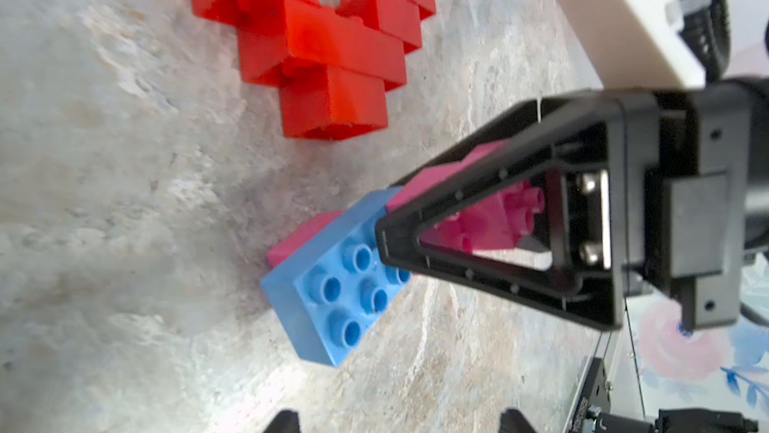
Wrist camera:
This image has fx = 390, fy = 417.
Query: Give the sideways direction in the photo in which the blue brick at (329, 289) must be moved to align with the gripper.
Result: right
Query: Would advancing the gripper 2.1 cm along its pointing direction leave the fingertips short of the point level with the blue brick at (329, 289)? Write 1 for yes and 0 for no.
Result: 1
